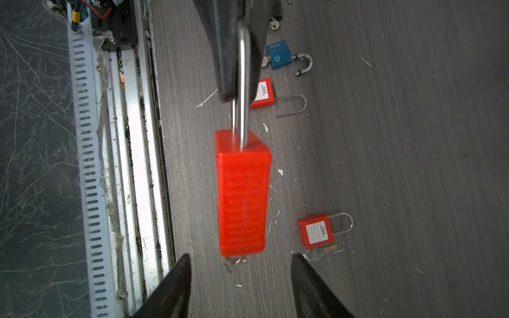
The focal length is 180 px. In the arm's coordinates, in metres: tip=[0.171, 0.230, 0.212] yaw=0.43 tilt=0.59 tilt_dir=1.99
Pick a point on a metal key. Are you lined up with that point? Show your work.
Metal key: pixel (315, 252)
Going straight down, the gripper lands at: (241, 208)
Gap right in the image ~ 0.121 m
Gap up in the image ~ -0.067 m
Image right, in the arm's axes = (cos(yaw), sin(yaw)) = (cos(0.43), sin(0.43)) = (0.909, 0.417)
Image up, in the arm's axes = (-sin(yaw), cos(yaw)) = (-0.417, 0.909)
Move = gap right * image right + gap up * image up = 0.121 * (0.909, 0.417) + (-0.067) * (-0.417, 0.909) = (0.138, -0.010) m
New position = tip + move = (0.171, 0.230) + (0.138, -0.010) = (0.309, 0.220) m
Length of the move = sqrt(0.138**2 + (-0.010)**2) = 0.138 m
Lined up (within 0.02 m)? 0.138 >= 0.02, so no
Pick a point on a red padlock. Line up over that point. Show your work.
Red padlock: pixel (315, 229)
Going straight down, the gripper lands at: (241, 208)
Gap right in the image ~ 0.114 m
Gap up in the image ~ -0.027 m
Image right, in the arm's axes = (cos(yaw), sin(yaw)) = (cos(0.43), sin(0.43)) = (0.909, 0.417)
Image up, in the arm's axes = (-sin(yaw), cos(yaw)) = (-0.417, 0.909)
Move = gap right * image right + gap up * image up = 0.114 * (0.909, 0.417) + (-0.027) * (-0.417, 0.909) = (0.115, 0.023) m
New position = tip + move = (0.171, 0.230) + (0.115, 0.023) = (0.286, 0.253) m
Length of the move = sqrt(0.115**2 + 0.023**2) = 0.117 m
Lined up to begin with (within 0.02 m)? 0.117 >= 0.02, so no
